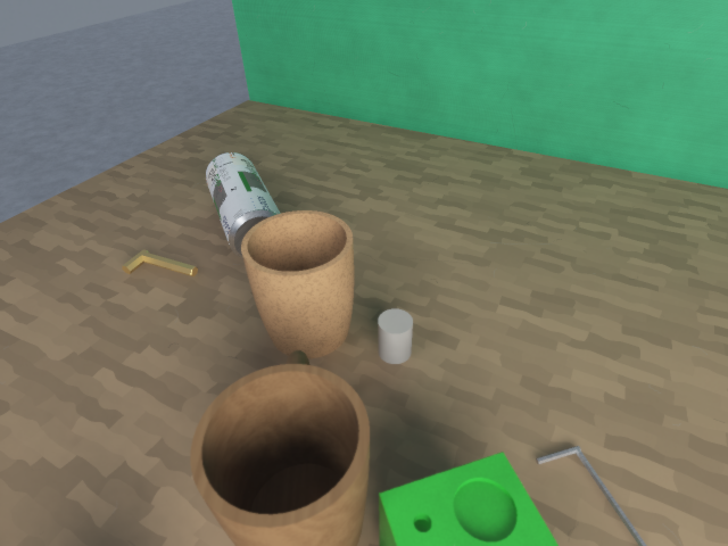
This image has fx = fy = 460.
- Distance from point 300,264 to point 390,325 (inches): 3.5 in
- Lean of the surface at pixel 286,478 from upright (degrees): 90°
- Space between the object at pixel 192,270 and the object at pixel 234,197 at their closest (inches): 1.4 in
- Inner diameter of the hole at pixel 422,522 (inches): 0.3 in
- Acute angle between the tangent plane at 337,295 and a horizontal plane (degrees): 88°
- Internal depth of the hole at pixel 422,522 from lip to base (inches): 0.2 in
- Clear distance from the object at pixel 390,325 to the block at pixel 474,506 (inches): 4.3 in
